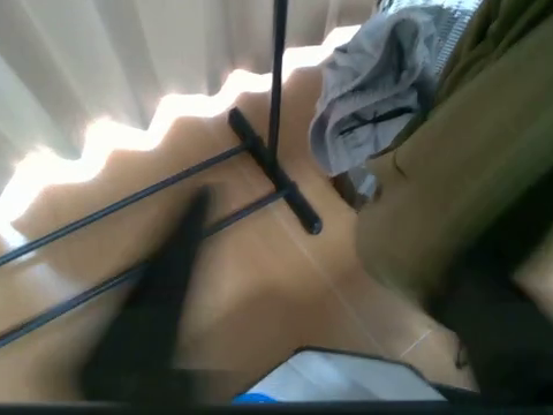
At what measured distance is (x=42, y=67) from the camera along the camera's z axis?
2.288 feet

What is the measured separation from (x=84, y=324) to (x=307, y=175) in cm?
58.3

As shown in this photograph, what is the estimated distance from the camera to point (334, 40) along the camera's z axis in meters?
1.09

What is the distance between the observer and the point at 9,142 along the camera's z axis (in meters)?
0.78

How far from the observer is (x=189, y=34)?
810mm

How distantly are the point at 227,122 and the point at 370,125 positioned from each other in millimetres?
581

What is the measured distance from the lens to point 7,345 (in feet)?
2.33

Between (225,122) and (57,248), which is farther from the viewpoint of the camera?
(225,122)

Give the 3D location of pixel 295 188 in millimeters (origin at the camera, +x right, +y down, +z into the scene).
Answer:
(45, -45, 885)

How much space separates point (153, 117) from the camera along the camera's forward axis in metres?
0.94

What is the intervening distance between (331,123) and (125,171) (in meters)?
0.60

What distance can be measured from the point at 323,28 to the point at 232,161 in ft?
1.53

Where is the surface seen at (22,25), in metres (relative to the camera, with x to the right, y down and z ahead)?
(-0.430, -0.307, 0.629)

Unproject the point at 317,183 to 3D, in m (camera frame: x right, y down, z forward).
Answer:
(0.100, -0.059, 0.920)

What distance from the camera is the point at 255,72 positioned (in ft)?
3.34

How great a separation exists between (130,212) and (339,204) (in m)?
0.49

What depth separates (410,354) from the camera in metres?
0.75

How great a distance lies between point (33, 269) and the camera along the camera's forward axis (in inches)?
30.65

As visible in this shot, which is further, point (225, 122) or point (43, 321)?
point (225, 122)

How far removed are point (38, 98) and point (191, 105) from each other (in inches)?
13.76
